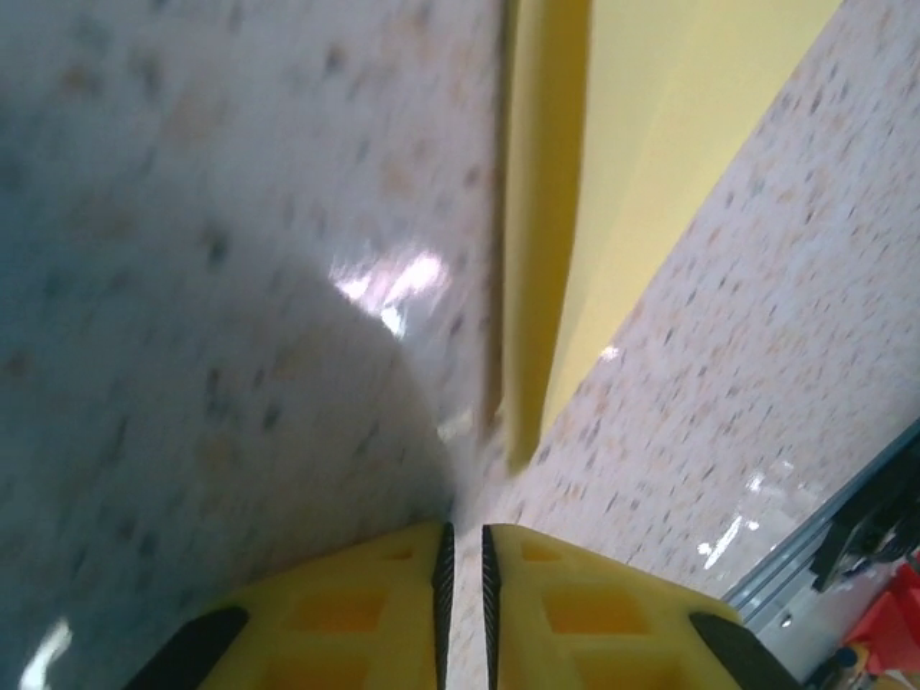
does the gripper's pointing line pass within 3cm of the yellow paper at (x=684, y=72)
Reply YES or NO. NO
Given the gripper's current pointing direction, how far ahead of the fingertips is the yellow paper at (x=684, y=72)? Something like 2.0cm.
